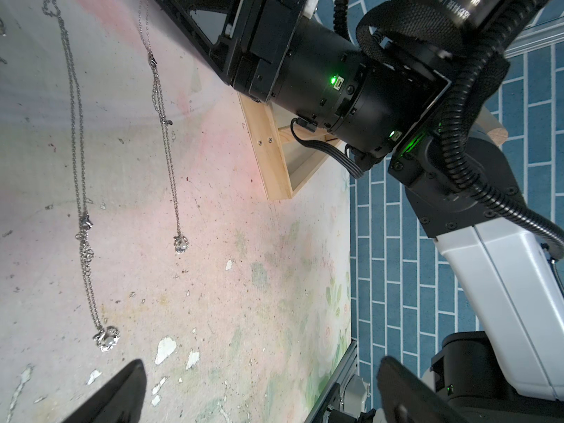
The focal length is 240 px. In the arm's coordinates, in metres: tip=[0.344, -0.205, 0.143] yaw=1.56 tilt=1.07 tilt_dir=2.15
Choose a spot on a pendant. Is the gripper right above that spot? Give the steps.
Pendant: pixel (106, 338)
Going straight down, the gripper lands at: (107, 308)
Error right in the image ~ -0.001 m
Error up in the image ~ -0.020 m
Image right, in the arm's axes = (cos(yaw), sin(yaw)) = (cos(1.56), sin(1.56)) = (0.011, 1.000)
Image up, in the arm's axes = (-sin(yaw), cos(yaw)) = (-1.000, 0.011)
Move = error right * image right + error up * image up = -0.001 * (0.011, 1.000) + (-0.020) * (-1.000, 0.011) = (0.020, -0.001) m
Goal = tip + move = (0.344, -0.205) + (0.020, -0.001) = (0.364, -0.206) m
Distance to move = sqrt(0.020**2 + (-0.001)**2) = 0.02002 m
Lined up (within 0.02 m)? 0.02002 >= 0.02, so no
